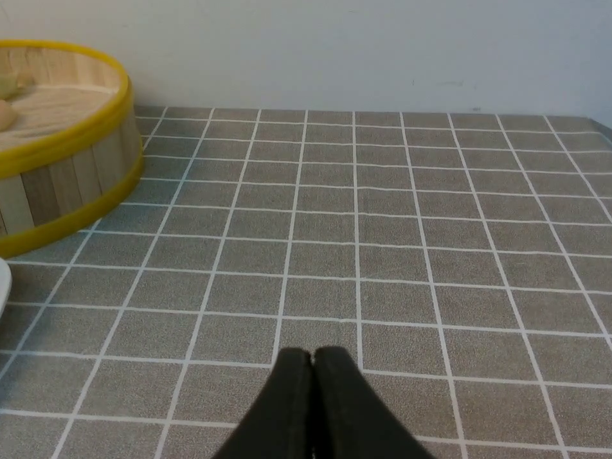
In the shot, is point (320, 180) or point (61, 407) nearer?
point (61, 407)

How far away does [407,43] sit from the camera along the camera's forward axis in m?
0.552

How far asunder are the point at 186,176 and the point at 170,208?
50 mm

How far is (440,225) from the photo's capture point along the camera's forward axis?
42.7 cm

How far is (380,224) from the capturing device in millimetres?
429

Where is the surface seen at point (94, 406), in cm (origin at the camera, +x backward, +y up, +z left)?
(-29.5, -9.1, 10.8)

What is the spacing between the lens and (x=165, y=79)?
0.587 m

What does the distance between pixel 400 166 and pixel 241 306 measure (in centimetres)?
21.2

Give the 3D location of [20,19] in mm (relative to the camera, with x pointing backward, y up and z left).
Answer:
(-561, 202, 275)

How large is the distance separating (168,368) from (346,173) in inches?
9.37

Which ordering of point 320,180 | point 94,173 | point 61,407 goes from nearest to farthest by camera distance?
point 61,407
point 94,173
point 320,180

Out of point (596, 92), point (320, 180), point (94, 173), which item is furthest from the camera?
point (596, 92)

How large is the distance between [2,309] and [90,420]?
8.2 centimetres

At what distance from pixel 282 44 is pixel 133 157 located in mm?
192

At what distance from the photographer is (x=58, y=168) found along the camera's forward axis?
15.25 inches

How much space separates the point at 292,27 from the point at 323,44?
0.108 feet

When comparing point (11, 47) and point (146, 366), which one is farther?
point (11, 47)

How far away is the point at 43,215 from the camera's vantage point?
0.393 meters

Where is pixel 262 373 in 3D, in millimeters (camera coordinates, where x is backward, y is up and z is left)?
(-313, -78, 23)

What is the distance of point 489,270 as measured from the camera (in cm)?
38.5

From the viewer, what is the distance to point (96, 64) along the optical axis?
1.709ft

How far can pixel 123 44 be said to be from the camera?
569mm
